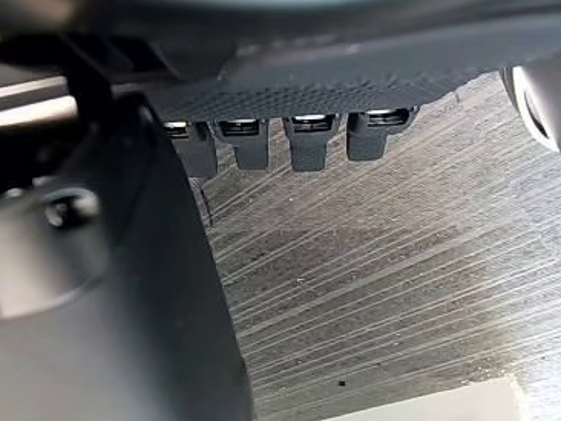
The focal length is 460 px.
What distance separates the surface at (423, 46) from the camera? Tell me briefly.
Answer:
The surface at (423, 46) is at a depth of 6cm.
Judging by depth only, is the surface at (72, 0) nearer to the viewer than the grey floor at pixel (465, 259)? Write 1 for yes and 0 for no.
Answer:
1
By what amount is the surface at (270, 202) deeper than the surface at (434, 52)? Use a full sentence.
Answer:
The distance from the camera to the surface at (270, 202) minus the distance to the surface at (434, 52) comes out to 62cm.
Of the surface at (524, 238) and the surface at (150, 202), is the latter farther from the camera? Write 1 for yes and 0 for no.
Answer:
0
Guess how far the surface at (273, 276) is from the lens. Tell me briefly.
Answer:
The camera is separated from the surface at (273, 276) by 73cm.
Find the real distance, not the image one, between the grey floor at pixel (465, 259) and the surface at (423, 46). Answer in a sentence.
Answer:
Measured point to point, the grey floor at pixel (465, 259) and the surface at (423, 46) are 68cm apart.
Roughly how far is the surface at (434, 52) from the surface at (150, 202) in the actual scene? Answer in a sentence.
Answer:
The segment joining the surface at (434, 52) and the surface at (150, 202) has a length of 4cm.
